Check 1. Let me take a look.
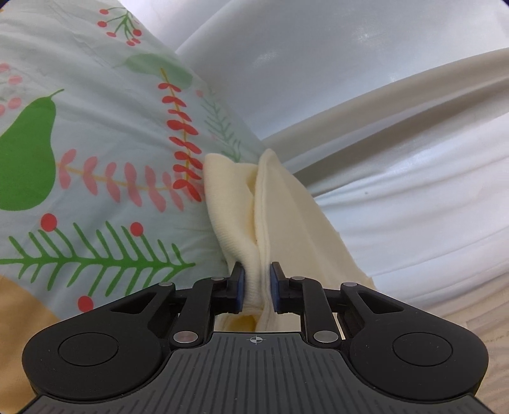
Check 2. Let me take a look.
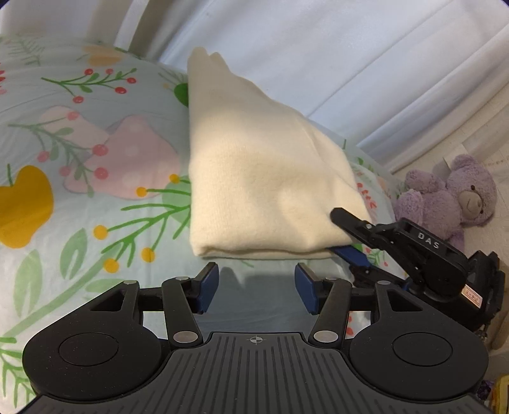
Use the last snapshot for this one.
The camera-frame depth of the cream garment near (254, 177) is nineteen centimetres.
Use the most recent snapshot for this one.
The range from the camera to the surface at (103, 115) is eighteen centimetres.
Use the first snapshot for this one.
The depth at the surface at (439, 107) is twenty-five centimetres.
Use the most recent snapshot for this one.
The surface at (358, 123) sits fifty-two centimetres from the camera.
